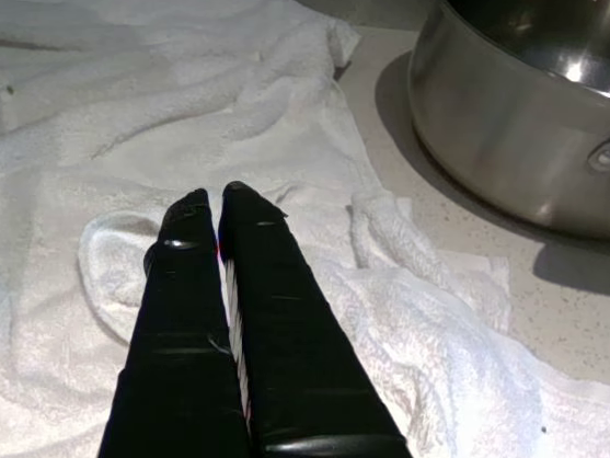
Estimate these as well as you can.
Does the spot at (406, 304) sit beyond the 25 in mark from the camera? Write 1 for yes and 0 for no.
0
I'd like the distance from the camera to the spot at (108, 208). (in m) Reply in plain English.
Measured from the camera, the spot at (108, 208) is 0.422 m away.
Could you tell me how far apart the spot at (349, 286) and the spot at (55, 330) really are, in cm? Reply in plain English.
distance from the spot at (349, 286) to the spot at (55, 330) is roughly 16.2 cm
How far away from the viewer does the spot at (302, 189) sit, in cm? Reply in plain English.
The camera sees the spot at (302, 189) at a depth of 48.0 cm.
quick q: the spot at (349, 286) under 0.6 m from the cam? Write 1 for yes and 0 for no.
1
